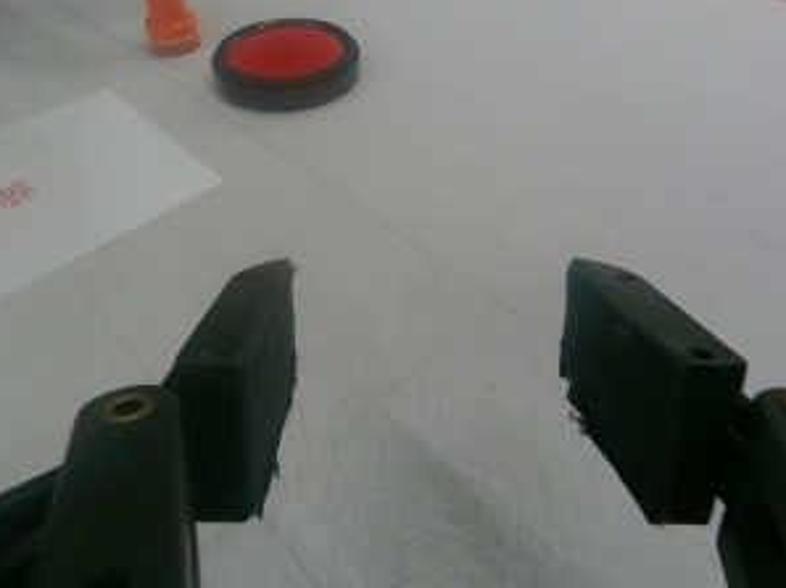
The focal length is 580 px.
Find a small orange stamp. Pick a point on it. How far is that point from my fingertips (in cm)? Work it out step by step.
Where the fingertips would meet: at (424, 304), depth ≈ 11.2 cm
Small orange stamp: at (170, 11), depth ≈ 28.4 cm
Forward = object depth − fingertip depth = 28.4 − 11.2 = 17.2 cm
Right of the fingertips ≈ -11.3 cm
Down from the fingertips ≈ -13.5 cm
Total distance = √(forward² + right² + down²) = √(17.2² + (-11.3)² + (-13.5)²) = 24.6 cm
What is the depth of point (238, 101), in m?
0.26
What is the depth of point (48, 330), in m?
0.17
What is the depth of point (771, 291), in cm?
17.8
